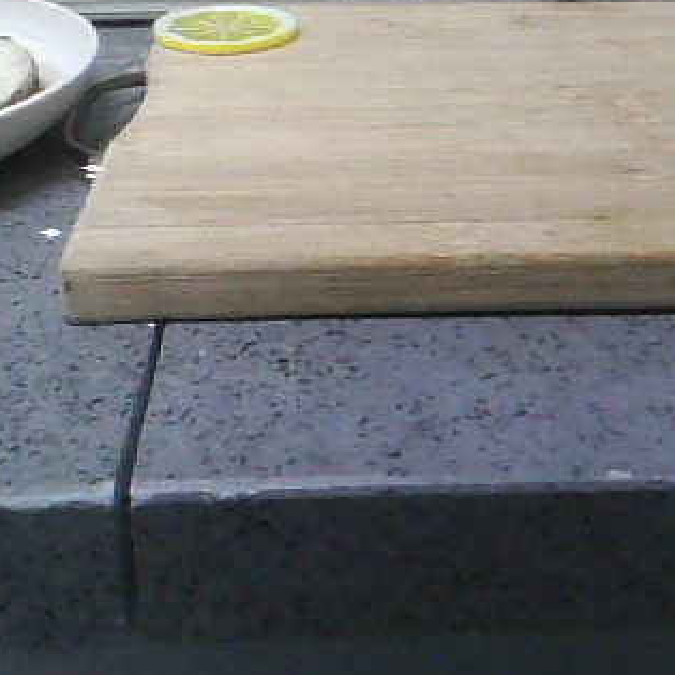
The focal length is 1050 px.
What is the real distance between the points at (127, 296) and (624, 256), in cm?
12.1
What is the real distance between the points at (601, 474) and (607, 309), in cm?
6.0
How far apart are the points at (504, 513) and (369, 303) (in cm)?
6.6
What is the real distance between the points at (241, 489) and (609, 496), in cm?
7.3
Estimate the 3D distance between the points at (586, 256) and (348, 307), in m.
0.059
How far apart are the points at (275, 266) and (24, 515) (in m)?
0.081
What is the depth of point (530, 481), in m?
0.208
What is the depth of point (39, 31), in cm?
41.8
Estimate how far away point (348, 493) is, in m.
0.207
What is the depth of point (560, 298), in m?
0.259
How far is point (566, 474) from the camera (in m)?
0.209
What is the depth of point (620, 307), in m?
0.261
